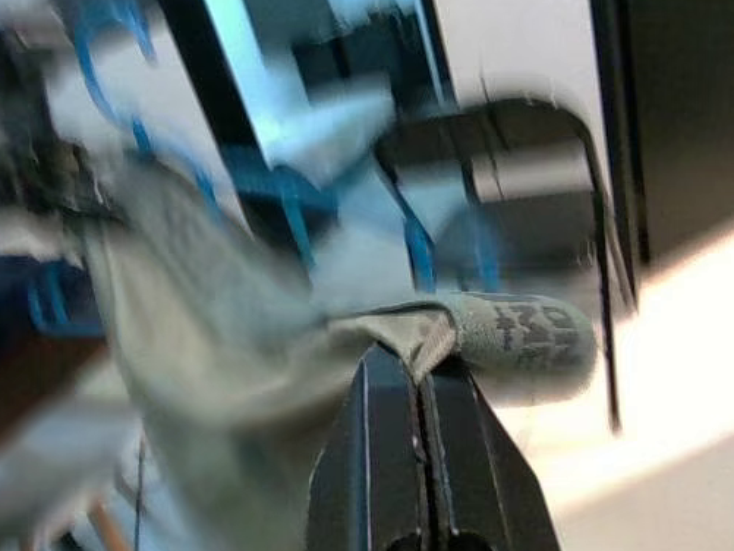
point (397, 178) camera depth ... 1199 mm.
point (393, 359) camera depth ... 92 mm.
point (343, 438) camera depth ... 77 mm.
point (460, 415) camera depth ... 82 mm.
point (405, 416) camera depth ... 80 mm.
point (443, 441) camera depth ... 77 mm.
